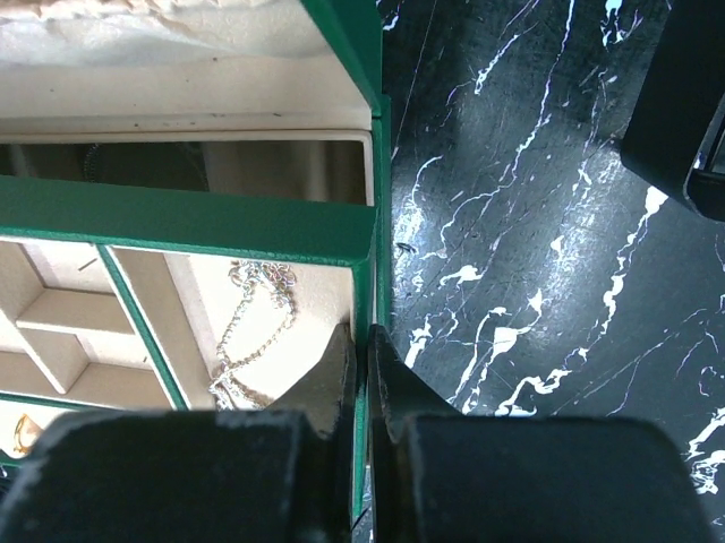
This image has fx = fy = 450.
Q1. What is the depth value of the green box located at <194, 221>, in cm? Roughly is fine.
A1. About 12 centimeters.

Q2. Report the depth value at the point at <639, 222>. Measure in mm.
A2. Estimated at 214 millimeters.

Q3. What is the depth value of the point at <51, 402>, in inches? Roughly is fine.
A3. I'd say 7 inches.

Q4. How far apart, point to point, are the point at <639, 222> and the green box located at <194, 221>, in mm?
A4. It comes to 203 millimeters.

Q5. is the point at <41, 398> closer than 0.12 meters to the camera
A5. no

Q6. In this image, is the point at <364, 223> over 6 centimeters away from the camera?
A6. yes

